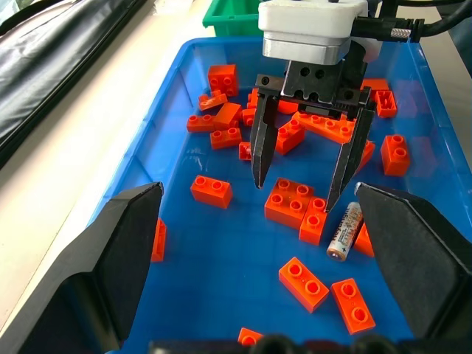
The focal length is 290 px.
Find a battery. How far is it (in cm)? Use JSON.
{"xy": [349, 226], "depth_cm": 20.1}
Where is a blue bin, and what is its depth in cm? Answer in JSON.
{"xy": [215, 285], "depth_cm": 20.4}
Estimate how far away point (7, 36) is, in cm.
49.0
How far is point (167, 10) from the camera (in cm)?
49.9
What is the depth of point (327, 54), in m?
0.132
